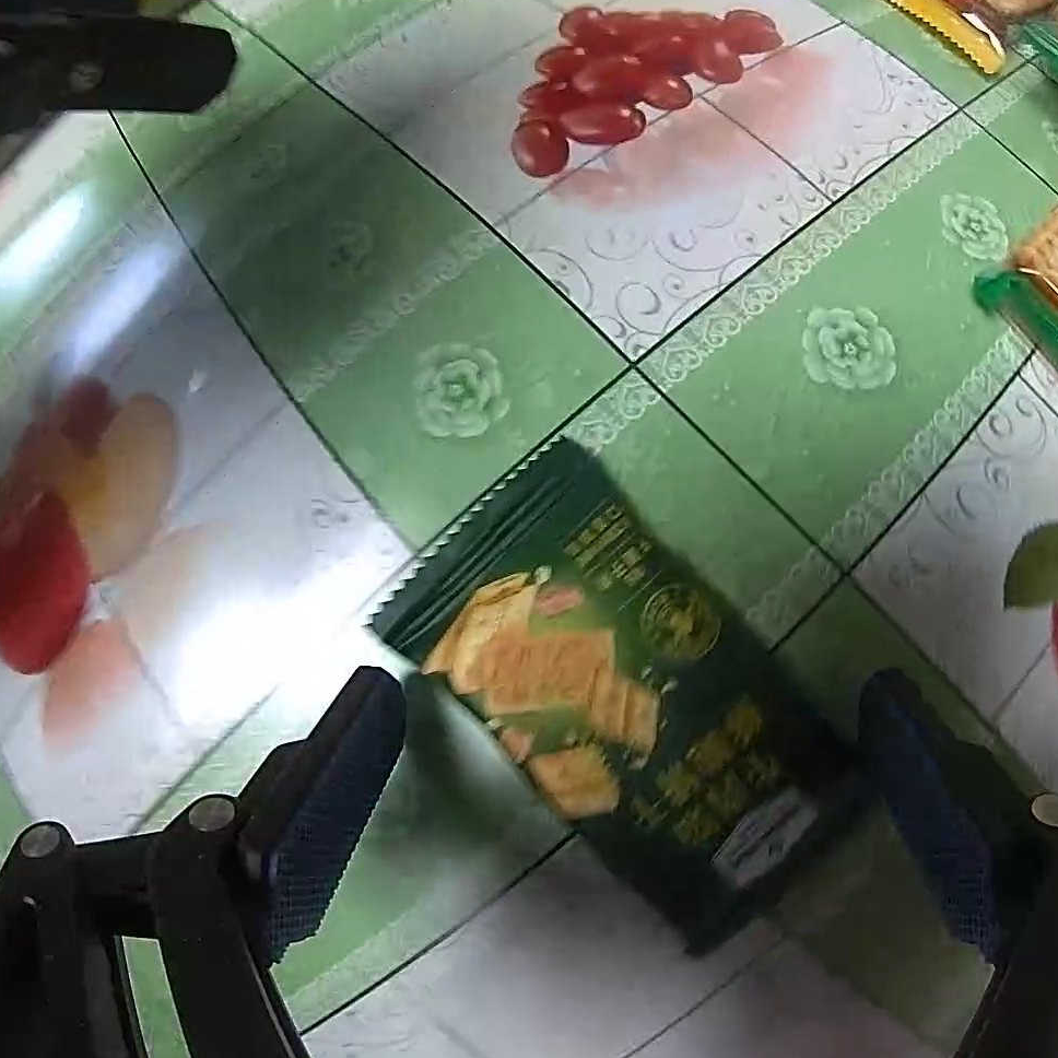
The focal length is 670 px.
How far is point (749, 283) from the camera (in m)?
0.142
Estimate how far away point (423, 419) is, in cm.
13.3
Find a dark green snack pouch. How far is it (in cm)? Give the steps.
Pixel: (611, 674)
Edge pixels: (537, 788), (724, 603)
Apparent size = sqrt((724 - 537)**2 + (788 - 603)**2) = 263 px
Physical size ~ 5.0 cm
Depth = focal length * physical size / apparent size = 670 * 5.0 / 263 = 12.7 cm
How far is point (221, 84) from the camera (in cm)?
9.6
